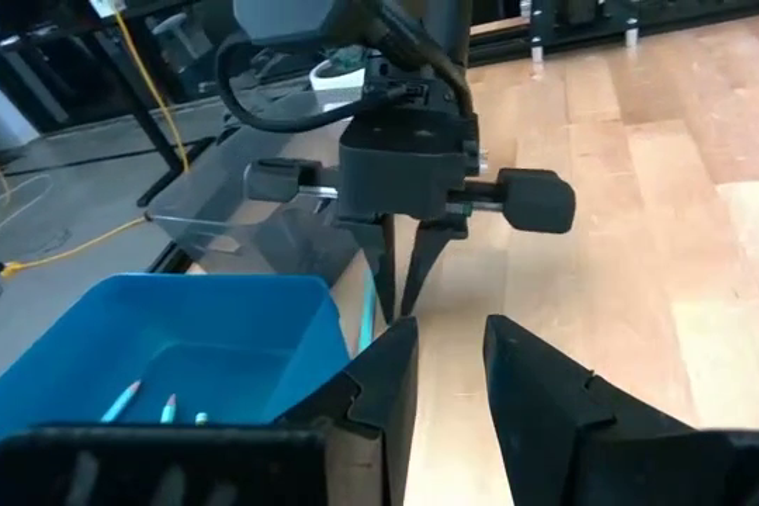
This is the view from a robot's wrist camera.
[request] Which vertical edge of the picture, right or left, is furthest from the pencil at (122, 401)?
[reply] right
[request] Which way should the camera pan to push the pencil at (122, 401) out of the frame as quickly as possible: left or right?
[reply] right
